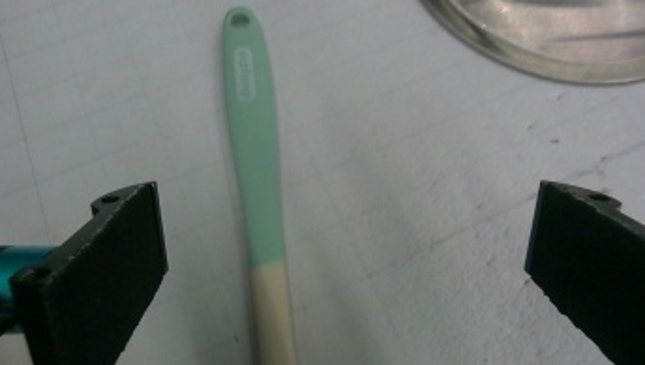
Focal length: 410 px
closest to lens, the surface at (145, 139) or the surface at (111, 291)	The surface at (111, 291).
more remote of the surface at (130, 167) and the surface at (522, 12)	The surface at (522, 12).
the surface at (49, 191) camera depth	14.2 cm.
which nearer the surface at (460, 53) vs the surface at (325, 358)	The surface at (325, 358).
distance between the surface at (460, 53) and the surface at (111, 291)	15.4 cm.
